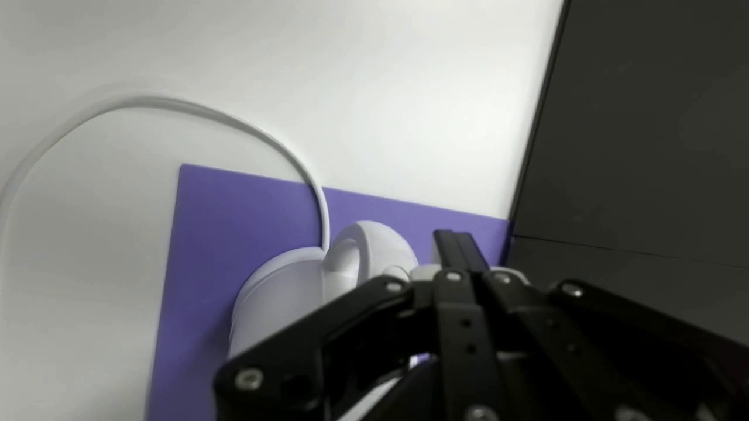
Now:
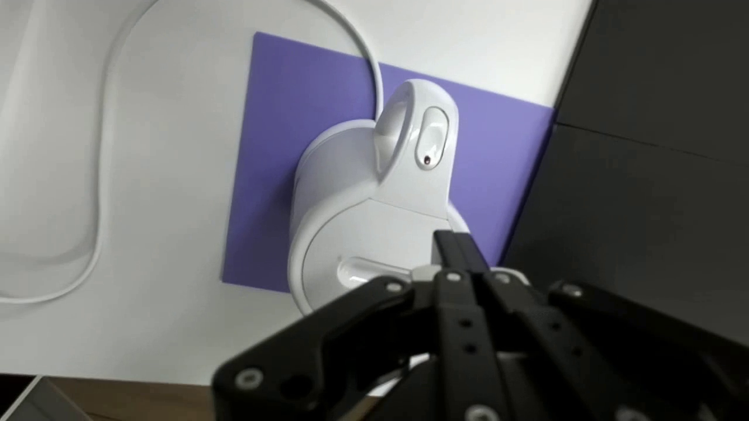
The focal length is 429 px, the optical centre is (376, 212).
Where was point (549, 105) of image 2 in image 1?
[503, 217]
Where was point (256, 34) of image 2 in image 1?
[182, 166]
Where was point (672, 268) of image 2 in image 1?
hidden
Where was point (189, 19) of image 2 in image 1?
[101, 154]
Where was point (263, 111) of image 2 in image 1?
[193, 247]
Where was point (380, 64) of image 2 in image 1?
[324, 189]
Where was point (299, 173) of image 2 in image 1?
[238, 312]
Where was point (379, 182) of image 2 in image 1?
hidden
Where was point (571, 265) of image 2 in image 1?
hidden
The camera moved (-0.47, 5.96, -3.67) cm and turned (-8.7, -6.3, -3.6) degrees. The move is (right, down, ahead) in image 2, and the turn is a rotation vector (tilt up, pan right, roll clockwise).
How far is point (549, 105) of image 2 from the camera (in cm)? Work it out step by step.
In image 1: (503, 217)
Lens distortion: small
Without the rotation = (503, 217) rotated by (8.7, 6.3, 3.6) degrees = (559, 160)
Parallax in y = 160 - 105 = 55 px
Pixels from centre = 160 - 212 = -52 px
Depth = (focal length · move down - pixels from centre · move ahead) / parallax = (429 · 5.96 - (-52) · (-3.67)) / 55 = (2556.84 - 190.84) / 55 = 2366 / 55 = 43.0 cm
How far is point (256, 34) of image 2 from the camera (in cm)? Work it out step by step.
In image 1: (182, 166)
Lens distortion: small
Without the rotation = (182, 166) rotated by (8.7, 6.3, 3.6) degrees = (237, 91)
Parallax in y = 91 - 34 = 57 px
Pixels from centre = 91 - 212 = -121 px
Depth = (focal length · move down - pixels from centre · move ahead) / parallax = (429 · 5.96 - (-121) · (-3.67)) / 57 = (2556.84 - 444.07) / 57 = 2112.77 / 57 = 37.1 cm
